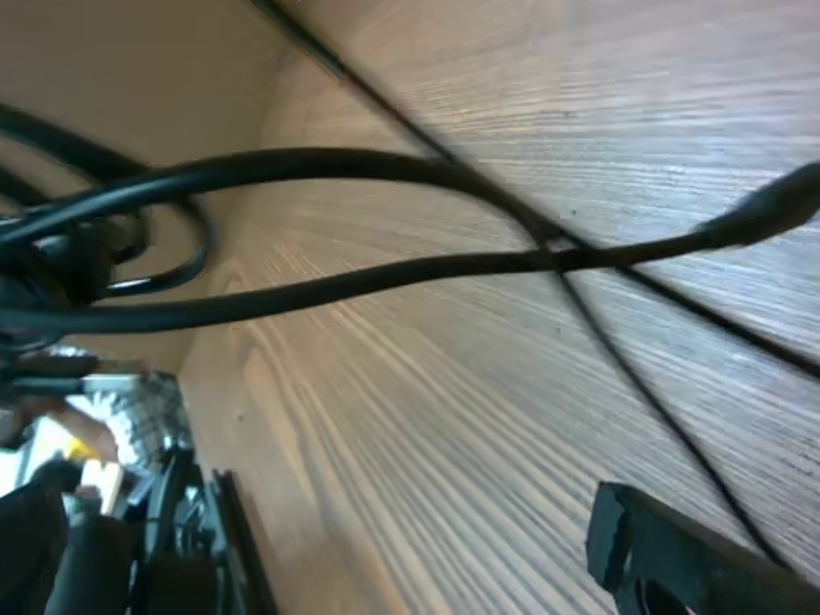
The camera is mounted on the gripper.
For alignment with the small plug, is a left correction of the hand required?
no
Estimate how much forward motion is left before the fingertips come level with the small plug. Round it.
about 0.09 meters
